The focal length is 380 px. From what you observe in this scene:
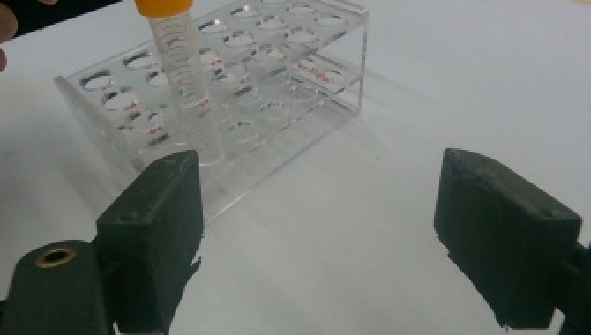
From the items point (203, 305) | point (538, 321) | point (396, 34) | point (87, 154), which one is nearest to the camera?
point (538, 321)

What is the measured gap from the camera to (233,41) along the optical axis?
0.719 ft

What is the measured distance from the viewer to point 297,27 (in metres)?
0.221

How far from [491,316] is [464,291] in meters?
0.014

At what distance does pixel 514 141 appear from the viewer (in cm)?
24.1

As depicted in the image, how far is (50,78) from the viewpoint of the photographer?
334 millimetres

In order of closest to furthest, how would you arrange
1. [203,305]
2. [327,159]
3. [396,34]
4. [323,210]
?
[203,305] < [323,210] < [327,159] < [396,34]

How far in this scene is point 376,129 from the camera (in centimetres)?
25.8

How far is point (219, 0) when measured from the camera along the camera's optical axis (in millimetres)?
420

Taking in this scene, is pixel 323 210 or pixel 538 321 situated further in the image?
pixel 323 210

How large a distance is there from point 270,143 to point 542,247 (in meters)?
0.193

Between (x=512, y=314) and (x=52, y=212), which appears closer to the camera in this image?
(x=512, y=314)

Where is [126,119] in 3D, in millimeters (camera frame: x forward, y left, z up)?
(170, 75, 21)

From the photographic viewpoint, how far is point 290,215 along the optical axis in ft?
0.696

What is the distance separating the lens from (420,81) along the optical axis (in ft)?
0.957

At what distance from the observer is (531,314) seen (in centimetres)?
7.4

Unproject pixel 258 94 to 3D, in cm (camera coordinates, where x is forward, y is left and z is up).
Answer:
(24.2, 2.3, 4.6)

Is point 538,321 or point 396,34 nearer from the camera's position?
point 538,321

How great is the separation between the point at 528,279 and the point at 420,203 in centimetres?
14.3

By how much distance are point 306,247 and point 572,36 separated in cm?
29.8

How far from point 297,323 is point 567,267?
0.124 metres

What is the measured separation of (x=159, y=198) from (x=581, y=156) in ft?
0.821

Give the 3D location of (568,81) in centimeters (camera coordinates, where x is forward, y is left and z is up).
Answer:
(28.0, -19.8, 6.2)
